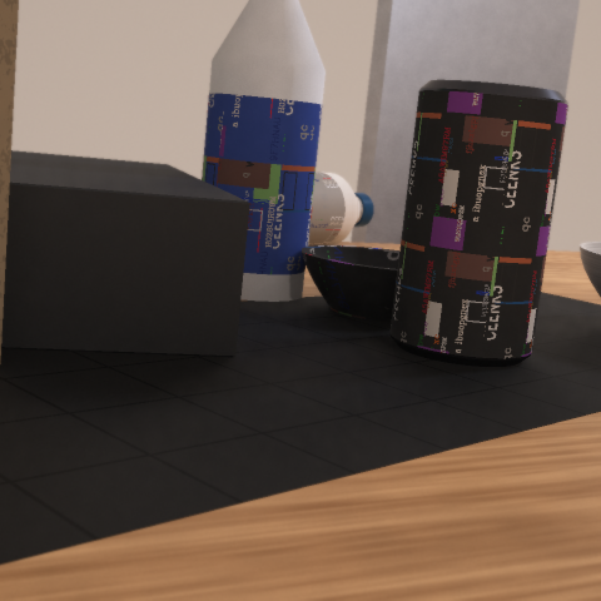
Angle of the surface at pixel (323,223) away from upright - 14 deg
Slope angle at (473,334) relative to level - 90 deg
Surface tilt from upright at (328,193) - 32 deg
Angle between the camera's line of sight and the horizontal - 10 deg
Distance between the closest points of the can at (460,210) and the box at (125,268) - 80 millimeters
